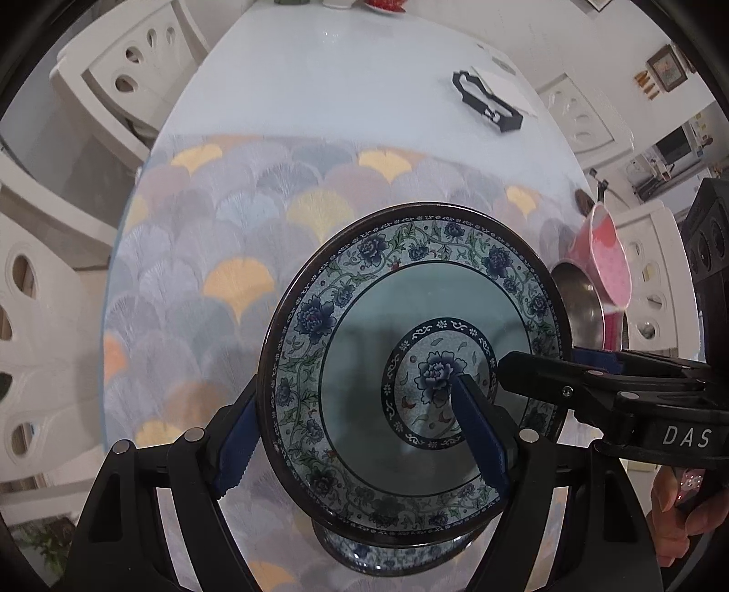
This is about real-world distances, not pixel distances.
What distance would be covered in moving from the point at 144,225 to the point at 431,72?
473mm

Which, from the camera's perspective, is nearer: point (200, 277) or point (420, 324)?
point (420, 324)

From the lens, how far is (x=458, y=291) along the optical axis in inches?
4.91

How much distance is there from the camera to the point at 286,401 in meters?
0.102

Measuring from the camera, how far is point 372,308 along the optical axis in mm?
117

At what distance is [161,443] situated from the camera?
0.153m

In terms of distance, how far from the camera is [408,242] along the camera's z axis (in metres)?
0.118

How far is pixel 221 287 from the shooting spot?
191mm

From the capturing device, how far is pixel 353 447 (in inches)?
4.35

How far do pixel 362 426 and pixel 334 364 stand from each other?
3.0 centimetres

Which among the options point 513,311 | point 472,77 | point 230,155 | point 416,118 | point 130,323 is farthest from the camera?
point 472,77

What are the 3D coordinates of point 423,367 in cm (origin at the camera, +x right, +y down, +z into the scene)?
(2.7, 2.8, 12.0)

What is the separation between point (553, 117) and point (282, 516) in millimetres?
969

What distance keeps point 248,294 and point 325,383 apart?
11.6cm

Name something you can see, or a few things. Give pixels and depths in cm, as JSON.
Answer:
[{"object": "blue floral plate", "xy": [364, 318], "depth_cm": 11.6}, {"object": "patterned fan-print cloth", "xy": [237, 254], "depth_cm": 19.8}]

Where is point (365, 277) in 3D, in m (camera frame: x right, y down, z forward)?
(0.001, -0.011, 0.116)

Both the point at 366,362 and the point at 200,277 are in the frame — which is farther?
the point at 200,277

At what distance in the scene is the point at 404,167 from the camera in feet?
0.854
